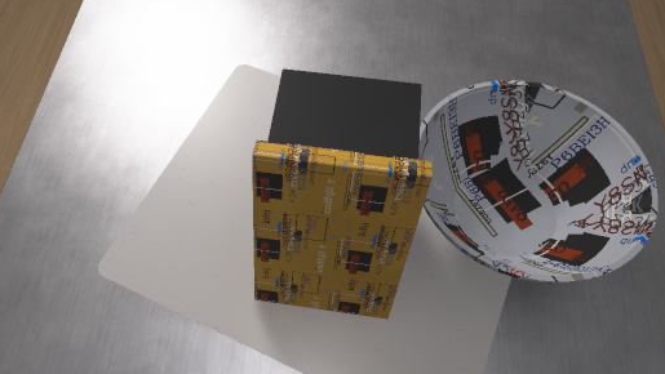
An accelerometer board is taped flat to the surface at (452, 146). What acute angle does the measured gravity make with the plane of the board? 38 deg
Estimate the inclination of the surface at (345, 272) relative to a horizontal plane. 77 deg
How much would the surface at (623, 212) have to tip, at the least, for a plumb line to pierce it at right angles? 58 deg
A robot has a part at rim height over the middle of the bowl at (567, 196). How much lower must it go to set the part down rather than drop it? 7.4 centimetres
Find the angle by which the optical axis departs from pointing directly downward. 32 deg
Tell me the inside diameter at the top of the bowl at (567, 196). 20.1 centimetres
